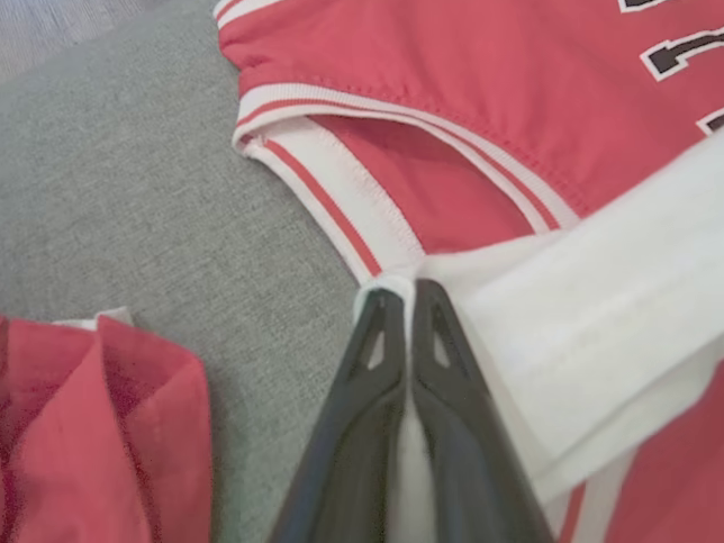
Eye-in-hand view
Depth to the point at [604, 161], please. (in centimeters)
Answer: 16.0
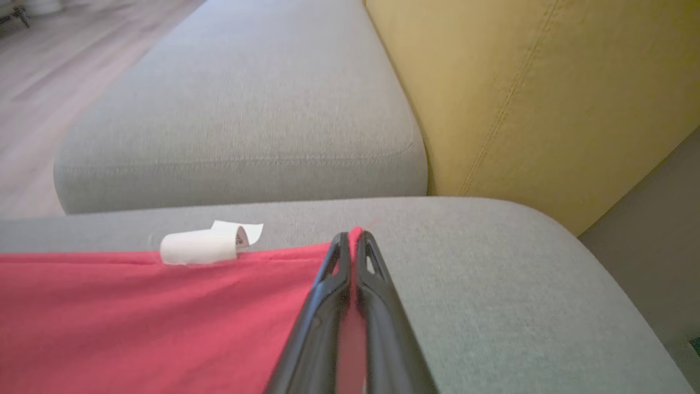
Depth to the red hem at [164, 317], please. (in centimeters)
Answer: 15.9
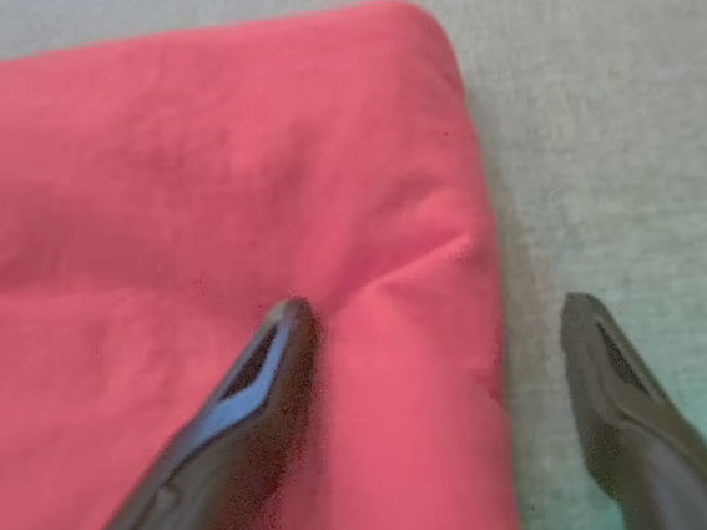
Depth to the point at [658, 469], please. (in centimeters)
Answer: 6.8
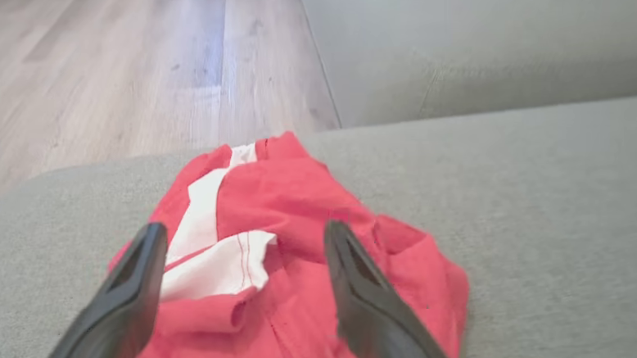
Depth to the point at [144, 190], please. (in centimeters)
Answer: 29.6
